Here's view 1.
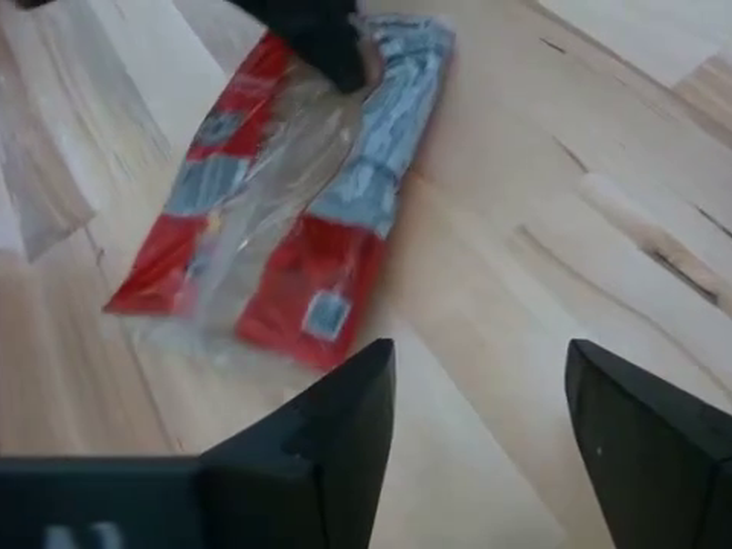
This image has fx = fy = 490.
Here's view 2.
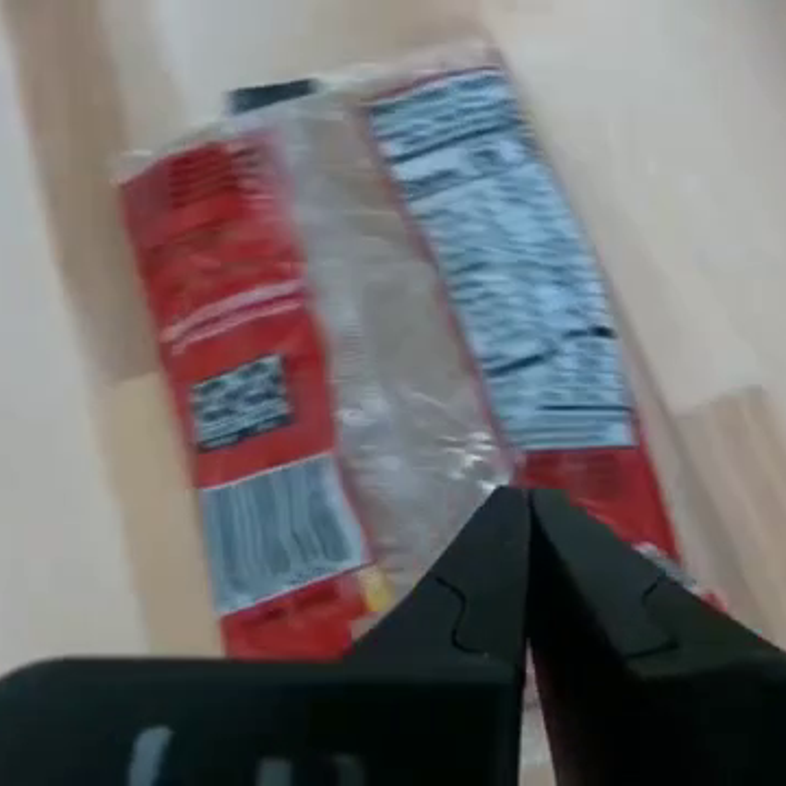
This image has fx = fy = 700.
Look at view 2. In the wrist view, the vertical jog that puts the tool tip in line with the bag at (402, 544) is 3 cm down.
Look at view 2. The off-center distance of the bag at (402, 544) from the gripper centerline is 2 cm to the left.
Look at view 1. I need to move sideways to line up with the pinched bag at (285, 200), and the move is 7 cm to the left.
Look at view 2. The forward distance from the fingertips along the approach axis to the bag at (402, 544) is 4 cm.
